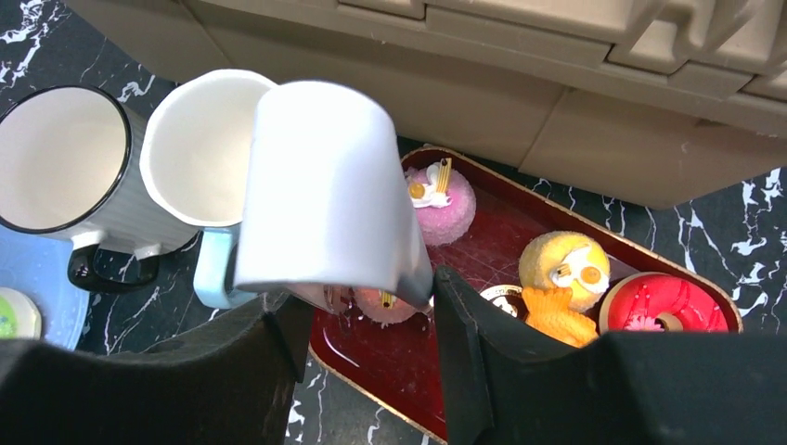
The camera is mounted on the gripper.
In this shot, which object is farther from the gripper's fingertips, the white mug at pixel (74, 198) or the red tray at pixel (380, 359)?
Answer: The white mug.
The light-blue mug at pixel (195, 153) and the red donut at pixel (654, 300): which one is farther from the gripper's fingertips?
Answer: The red donut.
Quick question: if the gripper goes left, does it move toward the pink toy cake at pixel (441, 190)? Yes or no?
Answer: No.
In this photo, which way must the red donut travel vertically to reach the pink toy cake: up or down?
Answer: Up.
